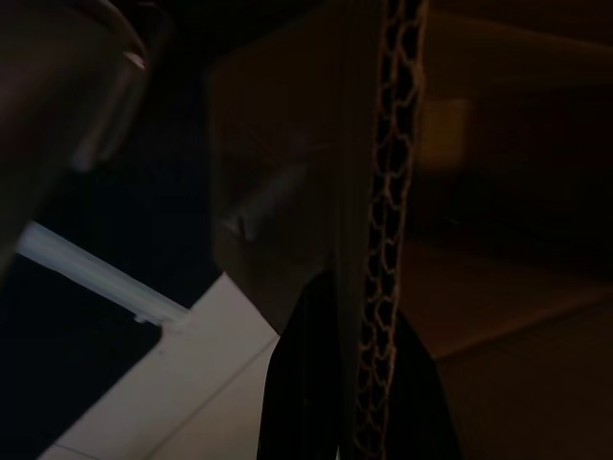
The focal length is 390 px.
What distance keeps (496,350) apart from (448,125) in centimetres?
21.9

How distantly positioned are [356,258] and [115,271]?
572 mm

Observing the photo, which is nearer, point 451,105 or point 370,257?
point 370,257

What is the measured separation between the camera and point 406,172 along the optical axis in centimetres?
6.8

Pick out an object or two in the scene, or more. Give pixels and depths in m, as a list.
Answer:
- cardboard box (388, 220): 0.068 m

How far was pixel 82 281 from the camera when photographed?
557mm

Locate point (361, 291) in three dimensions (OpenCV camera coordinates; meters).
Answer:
(0.010, 0.012, 0.069)

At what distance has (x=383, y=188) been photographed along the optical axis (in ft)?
0.222

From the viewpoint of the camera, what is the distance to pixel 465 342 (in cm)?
18.9

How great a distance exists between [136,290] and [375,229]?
23.16 inches

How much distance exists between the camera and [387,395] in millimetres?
68

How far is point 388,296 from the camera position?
68 mm

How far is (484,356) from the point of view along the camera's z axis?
0.182 m

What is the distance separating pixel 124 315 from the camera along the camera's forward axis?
59.6 centimetres

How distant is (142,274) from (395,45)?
22.86 inches

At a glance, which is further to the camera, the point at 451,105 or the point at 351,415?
the point at 451,105

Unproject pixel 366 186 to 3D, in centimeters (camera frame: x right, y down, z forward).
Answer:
(1.1, -0.7, 6.9)
